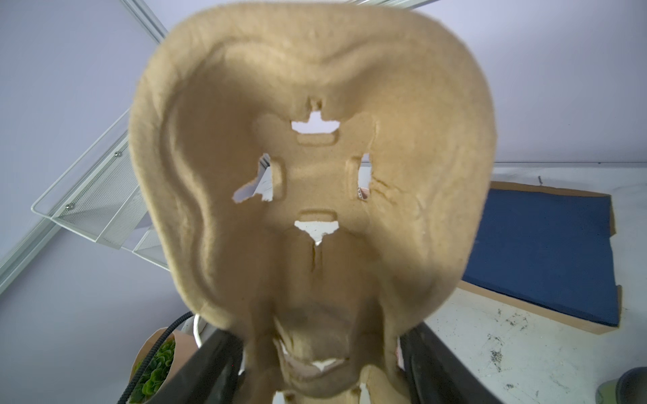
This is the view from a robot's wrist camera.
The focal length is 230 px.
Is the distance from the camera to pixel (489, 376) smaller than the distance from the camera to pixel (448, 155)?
nope

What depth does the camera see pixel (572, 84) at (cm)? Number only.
38.4

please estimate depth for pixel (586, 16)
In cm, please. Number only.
31.8

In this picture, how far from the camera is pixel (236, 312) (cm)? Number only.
7.6

